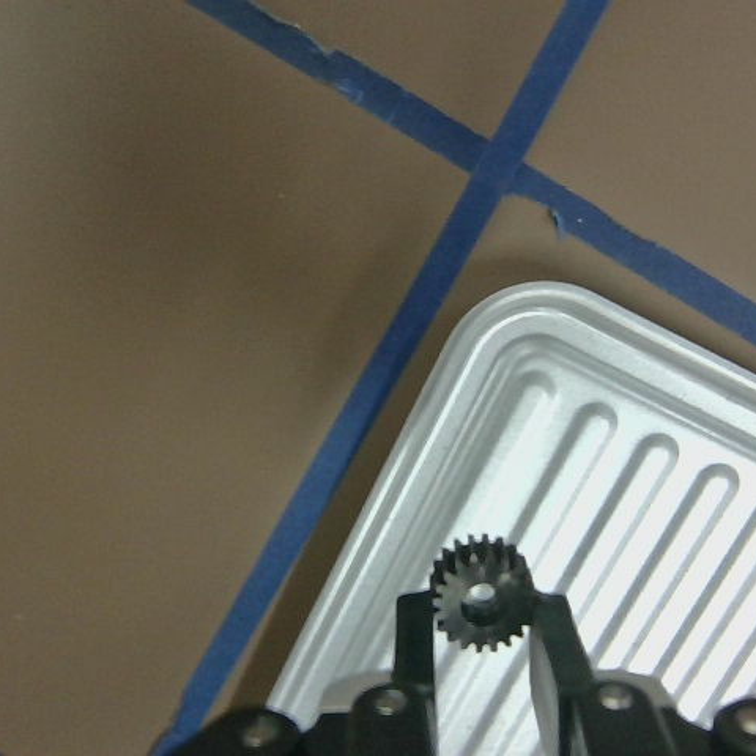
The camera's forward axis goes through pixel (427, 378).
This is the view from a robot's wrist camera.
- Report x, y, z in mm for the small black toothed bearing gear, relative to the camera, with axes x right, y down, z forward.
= (12, 45, 163)
